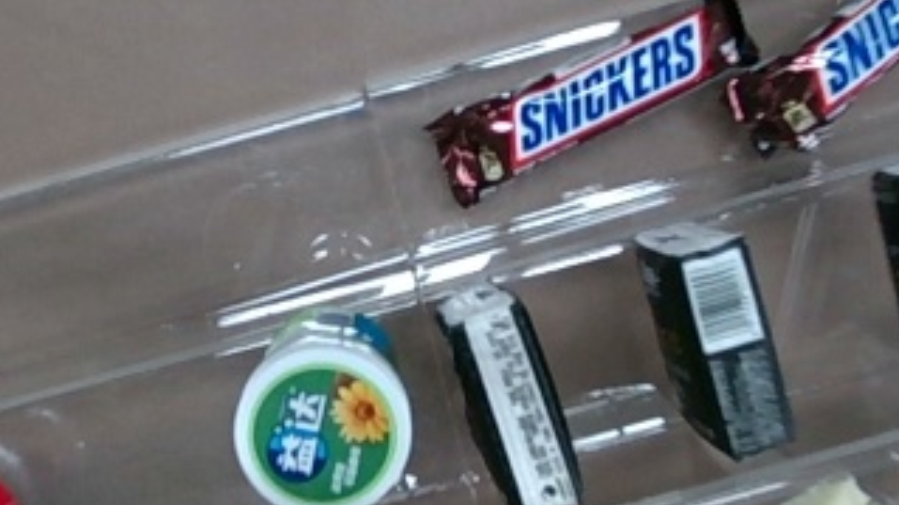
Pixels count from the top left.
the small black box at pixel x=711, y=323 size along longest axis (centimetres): 7.9
